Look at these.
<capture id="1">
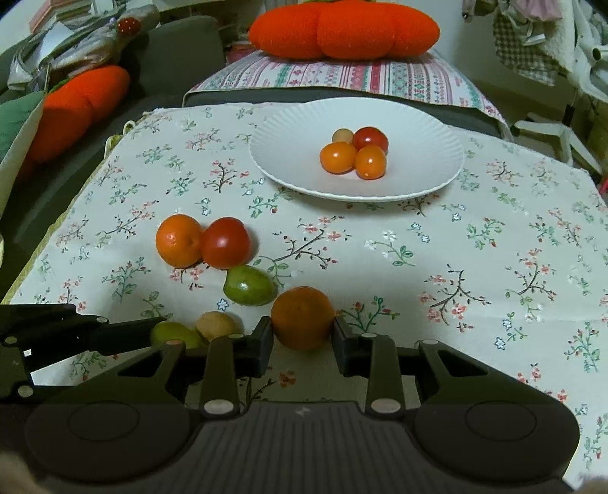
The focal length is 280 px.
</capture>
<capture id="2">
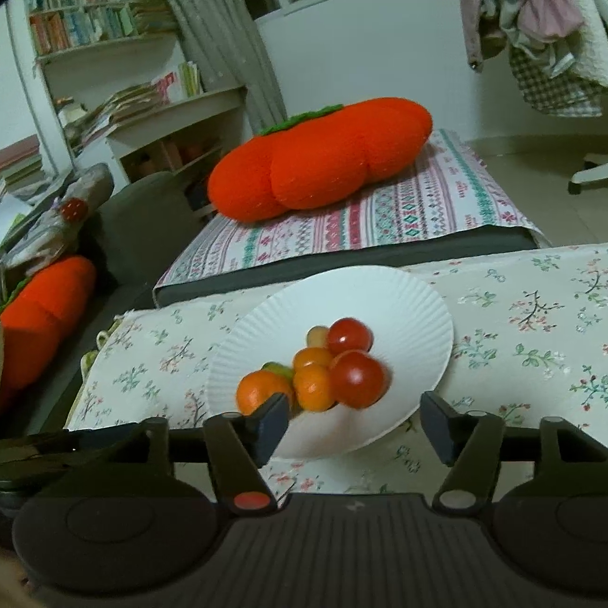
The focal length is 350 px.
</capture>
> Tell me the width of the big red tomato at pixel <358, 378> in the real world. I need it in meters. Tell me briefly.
That'd be about 0.043 metres.
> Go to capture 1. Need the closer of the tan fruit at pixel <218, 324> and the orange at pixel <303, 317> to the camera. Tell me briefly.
The orange is closer to the camera.
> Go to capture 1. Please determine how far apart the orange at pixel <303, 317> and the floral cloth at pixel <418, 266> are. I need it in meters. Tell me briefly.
Close to 0.114 metres.
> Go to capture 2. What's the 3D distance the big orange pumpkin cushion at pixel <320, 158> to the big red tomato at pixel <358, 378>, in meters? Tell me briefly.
0.279 metres or so.
